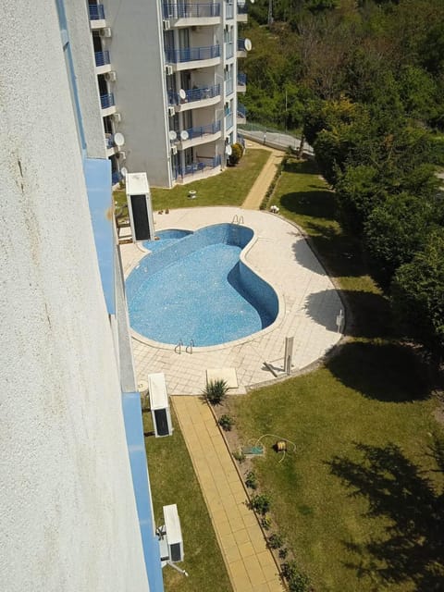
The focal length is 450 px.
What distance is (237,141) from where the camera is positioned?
114 ft

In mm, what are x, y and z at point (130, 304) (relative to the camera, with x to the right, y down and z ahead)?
(-3796, 366, 18719)

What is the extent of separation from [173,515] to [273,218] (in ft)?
60.8

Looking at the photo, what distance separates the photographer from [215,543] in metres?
9.47

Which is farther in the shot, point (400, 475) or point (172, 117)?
point (172, 117)

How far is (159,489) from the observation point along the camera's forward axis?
10.5 m

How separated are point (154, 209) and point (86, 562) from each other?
80.5ft

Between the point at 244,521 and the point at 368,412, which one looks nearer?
the point at 244,521

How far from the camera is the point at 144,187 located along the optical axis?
737 centimetres

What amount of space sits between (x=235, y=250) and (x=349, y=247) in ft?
18.7

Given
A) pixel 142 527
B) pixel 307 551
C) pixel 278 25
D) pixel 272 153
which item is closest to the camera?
pixel 142 527

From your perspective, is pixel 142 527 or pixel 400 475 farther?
pixel 400 475

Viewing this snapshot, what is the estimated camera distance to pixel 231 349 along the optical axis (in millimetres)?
15102

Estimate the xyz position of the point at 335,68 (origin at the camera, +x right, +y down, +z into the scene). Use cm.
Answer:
(831, -1665, 3294)

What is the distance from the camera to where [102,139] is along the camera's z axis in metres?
5.89

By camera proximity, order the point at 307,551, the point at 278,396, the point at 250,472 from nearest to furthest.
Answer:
1. the point at 307,551
2. the point at 250,472
3. the point at 278,396

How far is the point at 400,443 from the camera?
11.5 metres

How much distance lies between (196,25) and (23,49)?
1129 inches

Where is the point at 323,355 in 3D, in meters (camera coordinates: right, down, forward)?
(3.28, 1.93, 14.55)

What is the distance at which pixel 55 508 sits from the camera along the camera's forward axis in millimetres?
1693

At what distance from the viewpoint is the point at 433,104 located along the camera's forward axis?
38031 mm

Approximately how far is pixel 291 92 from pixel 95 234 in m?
49.5

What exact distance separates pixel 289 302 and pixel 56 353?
15.9m
